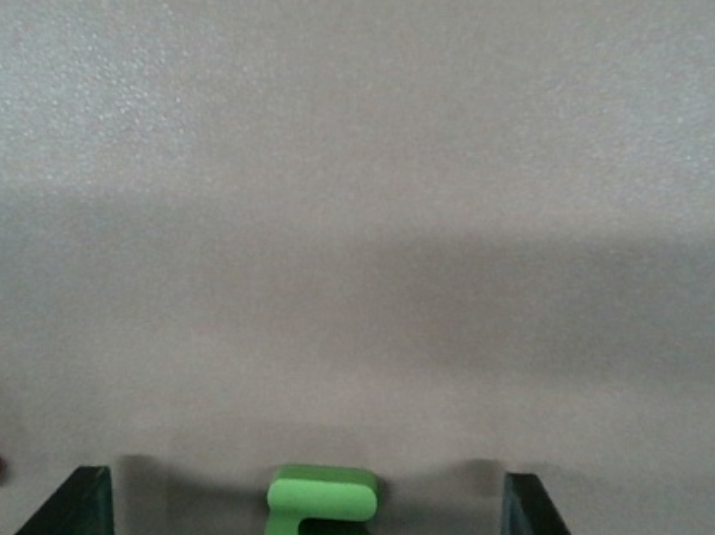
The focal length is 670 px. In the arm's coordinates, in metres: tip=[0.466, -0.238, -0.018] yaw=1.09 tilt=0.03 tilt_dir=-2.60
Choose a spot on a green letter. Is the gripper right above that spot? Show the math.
Green letter: pixel (321, 523)
Going straight down, the gripper lands at: (308, 503)
Error right in the image ≈ 0.005 m
Error up in the image ≈ 0.001 m
Image right, in the arm's axes = (cos(yaw), sin(yaw)) = (cos(1.09), sin(1.09)) = (0.462, 0.887)
Image up, in the arm's axes = (-sin(yaw), cos(yaw)) = (-0.887, 0.462)
Move = error right · image right + error up · image up = 0.005 · (0.462, 0.887) + 0.001 · (-0.887, 0.462) = (0.001, 0.005) m
New position = tip + move = (0.466, -0.238) + (0.001, 0.005) = (0.467, -0.233) m
Length of the move = √(0.001² + 0.005²) = 0.005 m
Lined up (within 0.02 m)? 0.005 < 0.02, so yes
